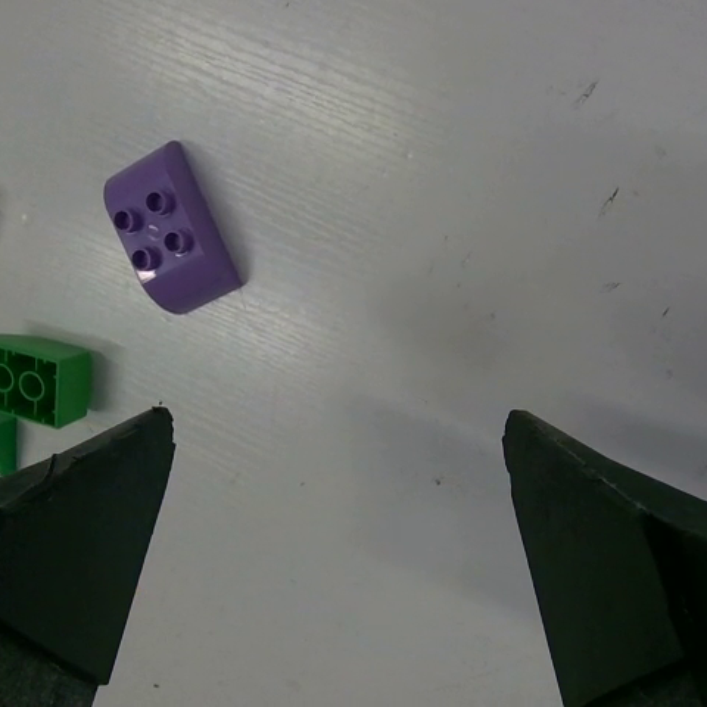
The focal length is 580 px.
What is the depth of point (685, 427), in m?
0.206
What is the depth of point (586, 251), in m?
0.202
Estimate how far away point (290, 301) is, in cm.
23.3
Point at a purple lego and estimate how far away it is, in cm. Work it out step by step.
Location: (156, 205)
Edges: (138, 163), (200, 306)
Span in pixels = √((200 − 138)² + (306 − 163)²) = 156 px
Real span ≈ 5.9 cm
Distance = focal length × real span / span in pixels = 580 × 5.9 / 156 = 21.9 cm
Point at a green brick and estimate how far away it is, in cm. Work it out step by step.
Location: (36, 379)
Edges: (18, 416), (37, 338)
Span in pixels = √((37 − 18)² + (416 − 338)²) = 80 px
Real span ≈ 3.6 cm
Distance = focal length × real span / span in pixels = 580 × 3.6 / 80 = 26.1 cm
